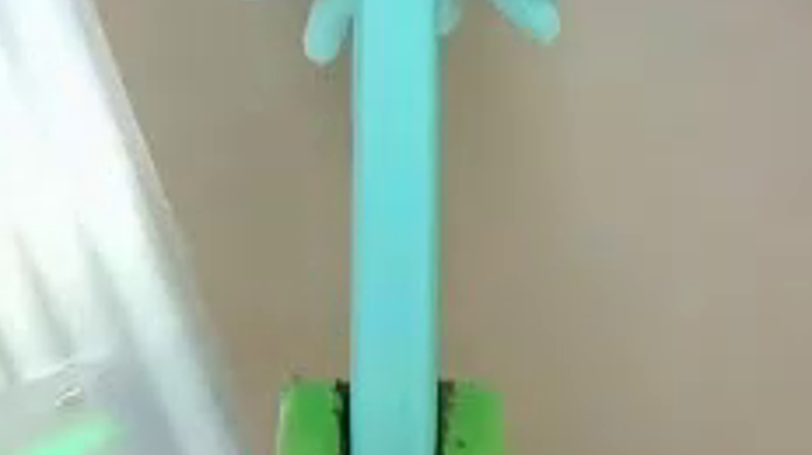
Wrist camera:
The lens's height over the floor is three hundred ninety-seven millimetres.
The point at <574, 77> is zero millimetres above the floor.
